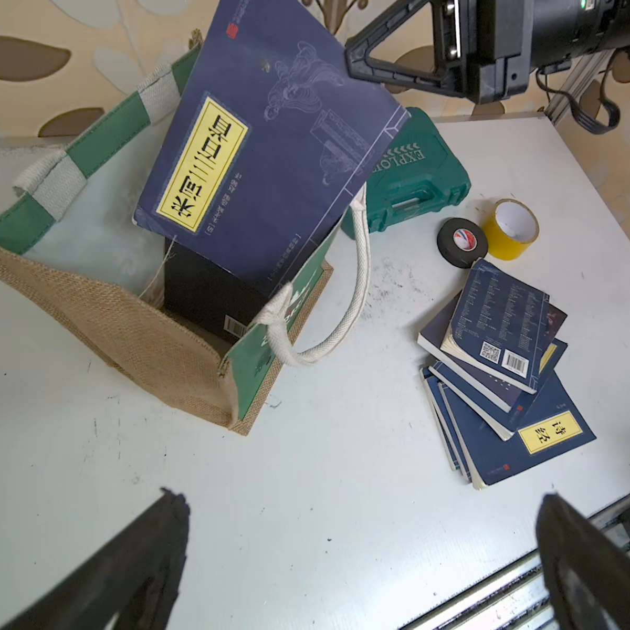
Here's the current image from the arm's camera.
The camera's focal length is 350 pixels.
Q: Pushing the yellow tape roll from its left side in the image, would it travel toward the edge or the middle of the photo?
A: The edge.
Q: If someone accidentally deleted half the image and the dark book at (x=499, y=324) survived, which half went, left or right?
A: Left.
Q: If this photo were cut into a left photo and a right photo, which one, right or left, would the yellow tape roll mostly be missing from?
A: Left.
